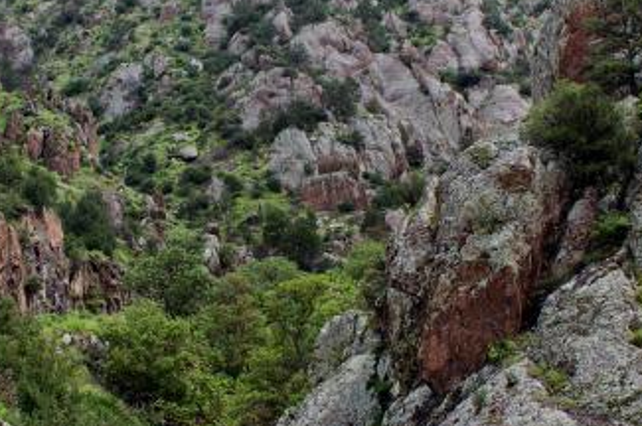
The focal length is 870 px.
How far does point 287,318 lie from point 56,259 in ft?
54.7

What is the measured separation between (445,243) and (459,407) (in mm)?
5939

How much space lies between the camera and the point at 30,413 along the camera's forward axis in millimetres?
28388

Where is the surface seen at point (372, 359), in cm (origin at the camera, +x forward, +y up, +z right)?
(3140, -528, 174)

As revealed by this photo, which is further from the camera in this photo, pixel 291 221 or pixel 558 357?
pixel 291 221

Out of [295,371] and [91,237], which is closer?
[295,371]

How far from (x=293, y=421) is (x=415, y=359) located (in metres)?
6.06

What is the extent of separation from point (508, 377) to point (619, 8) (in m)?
16.4

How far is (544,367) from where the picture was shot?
2428 centimetres

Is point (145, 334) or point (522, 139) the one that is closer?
point (522, 139)

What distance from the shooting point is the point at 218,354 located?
5407 cm

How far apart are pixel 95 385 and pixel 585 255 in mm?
26968

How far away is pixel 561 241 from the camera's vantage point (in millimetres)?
28517

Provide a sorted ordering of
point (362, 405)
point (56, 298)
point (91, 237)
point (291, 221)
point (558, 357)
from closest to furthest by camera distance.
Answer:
point (558, 357) < point (362, 405) < point (56, 298) < point (91, 237) < point (291, 221)

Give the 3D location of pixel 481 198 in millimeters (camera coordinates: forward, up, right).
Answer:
(28638, 423, 4933)

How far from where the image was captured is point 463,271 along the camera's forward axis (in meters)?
27.3

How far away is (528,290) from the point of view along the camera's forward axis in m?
27.3

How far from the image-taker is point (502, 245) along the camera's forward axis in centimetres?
2736

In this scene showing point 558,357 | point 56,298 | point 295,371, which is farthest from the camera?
point 56,298

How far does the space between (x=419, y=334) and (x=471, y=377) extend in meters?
2.83

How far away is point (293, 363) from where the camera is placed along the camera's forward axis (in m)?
44.5

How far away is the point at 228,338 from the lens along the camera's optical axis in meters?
55.8

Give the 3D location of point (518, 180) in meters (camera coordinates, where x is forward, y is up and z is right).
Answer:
(28.69, 0.98, 6.08)
